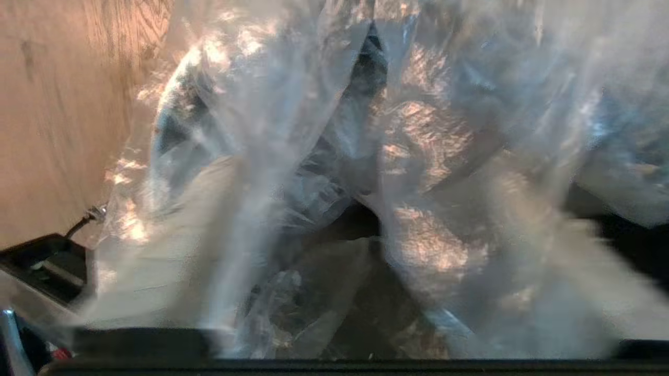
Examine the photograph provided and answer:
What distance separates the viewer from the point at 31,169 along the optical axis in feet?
2.810

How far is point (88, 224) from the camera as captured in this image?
53.8 cm

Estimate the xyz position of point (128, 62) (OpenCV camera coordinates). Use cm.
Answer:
(-35.2, -21.4, 56.7)

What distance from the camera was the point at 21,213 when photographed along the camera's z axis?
3.227ft

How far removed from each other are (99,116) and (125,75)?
13.5cm

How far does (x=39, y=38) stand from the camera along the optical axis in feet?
2.100

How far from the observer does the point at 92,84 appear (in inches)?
24.62

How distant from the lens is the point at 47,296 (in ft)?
1.353

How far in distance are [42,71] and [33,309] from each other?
0.494m

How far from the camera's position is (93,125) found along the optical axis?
0.674 m

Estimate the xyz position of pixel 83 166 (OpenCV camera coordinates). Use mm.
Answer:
(-566, -50, 750)

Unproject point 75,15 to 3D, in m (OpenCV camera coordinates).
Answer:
(-0.451, -0.300, 0.577)

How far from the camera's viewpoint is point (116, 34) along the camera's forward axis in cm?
55.4

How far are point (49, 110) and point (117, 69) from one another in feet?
0.917

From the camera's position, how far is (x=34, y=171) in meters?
0.854
